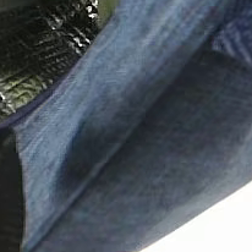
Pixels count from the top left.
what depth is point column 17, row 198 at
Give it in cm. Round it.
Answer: Approximately 12 centimetres
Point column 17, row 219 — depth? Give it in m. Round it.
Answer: Approximately 0.12 metres
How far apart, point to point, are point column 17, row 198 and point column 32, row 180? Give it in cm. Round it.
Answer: Approximately 3 centimetres
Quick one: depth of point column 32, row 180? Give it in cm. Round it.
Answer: Approximately 14 centimetres
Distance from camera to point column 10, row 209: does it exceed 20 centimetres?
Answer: No
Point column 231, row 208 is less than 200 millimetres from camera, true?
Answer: No
